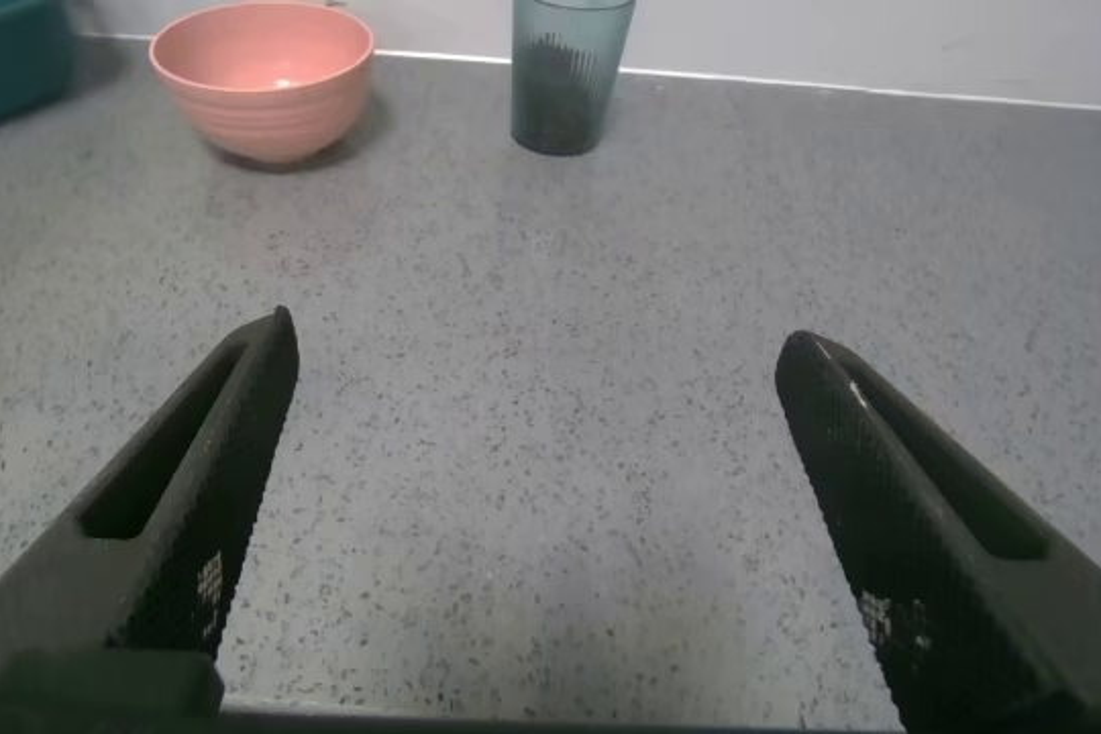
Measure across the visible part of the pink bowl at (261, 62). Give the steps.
Physical span ~ 12.9 cm
Edges: (164, 82), (370, 82)
Span in the image = 370 - 164 = 206 px
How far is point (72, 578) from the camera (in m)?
0.070
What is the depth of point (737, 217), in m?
0.461
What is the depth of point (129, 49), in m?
0.605
